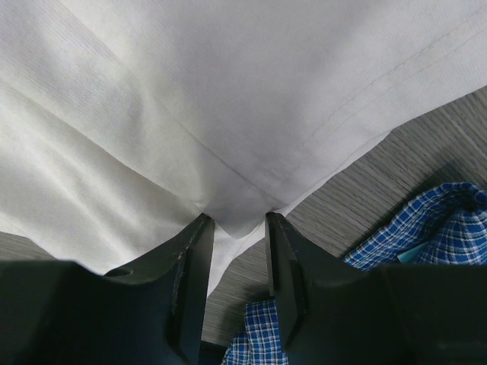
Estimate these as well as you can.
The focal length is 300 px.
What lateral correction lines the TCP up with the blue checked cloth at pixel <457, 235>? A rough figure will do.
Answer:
4 inches right
